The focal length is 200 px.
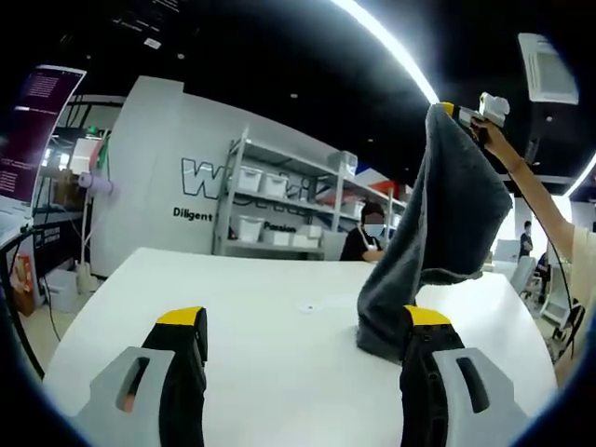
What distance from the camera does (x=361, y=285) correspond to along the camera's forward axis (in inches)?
27.90

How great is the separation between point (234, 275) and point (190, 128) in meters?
2.369

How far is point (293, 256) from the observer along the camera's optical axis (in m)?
3.089

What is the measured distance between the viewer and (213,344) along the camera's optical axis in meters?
0.225

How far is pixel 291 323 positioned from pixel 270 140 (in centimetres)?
290.6

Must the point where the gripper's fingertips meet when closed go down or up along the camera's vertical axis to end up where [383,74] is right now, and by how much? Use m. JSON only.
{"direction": "up", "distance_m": 1.741}

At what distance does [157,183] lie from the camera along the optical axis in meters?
1.872

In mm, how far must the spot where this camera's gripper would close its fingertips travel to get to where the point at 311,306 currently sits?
357

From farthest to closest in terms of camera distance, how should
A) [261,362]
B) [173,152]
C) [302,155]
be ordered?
[302,155]
[173,152]
[261,362]

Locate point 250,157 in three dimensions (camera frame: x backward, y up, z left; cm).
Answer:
(-256.6, 90.2, 71.0)

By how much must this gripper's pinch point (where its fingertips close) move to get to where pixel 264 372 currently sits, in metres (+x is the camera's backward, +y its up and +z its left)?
(-0.066, -0.134, 0.044)

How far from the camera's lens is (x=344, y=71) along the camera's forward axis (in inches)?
67.31

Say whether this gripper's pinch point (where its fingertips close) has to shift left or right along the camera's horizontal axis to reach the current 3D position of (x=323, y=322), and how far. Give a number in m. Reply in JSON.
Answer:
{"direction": "right", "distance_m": 0.048}

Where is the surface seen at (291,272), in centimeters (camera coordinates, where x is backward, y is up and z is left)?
(-81.7, -20.8, 4.0)

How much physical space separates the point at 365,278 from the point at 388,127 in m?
2.791

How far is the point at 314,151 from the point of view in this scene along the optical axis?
3.337 metres

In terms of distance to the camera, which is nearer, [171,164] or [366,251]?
[366,251]

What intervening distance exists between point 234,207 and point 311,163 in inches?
46.94

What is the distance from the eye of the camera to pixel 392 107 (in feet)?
7.181

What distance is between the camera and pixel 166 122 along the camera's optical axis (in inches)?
71.37

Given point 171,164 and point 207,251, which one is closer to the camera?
point 171,164

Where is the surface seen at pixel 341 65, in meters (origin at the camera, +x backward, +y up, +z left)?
(-1.626, 1.728, -0.438)

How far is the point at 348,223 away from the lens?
3758 millimetres

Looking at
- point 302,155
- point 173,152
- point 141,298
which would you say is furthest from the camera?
point 302,155

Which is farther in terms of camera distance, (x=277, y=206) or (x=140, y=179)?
(x=277, y=206)

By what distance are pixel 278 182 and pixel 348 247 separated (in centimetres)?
110.3

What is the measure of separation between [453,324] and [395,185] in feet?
17.540
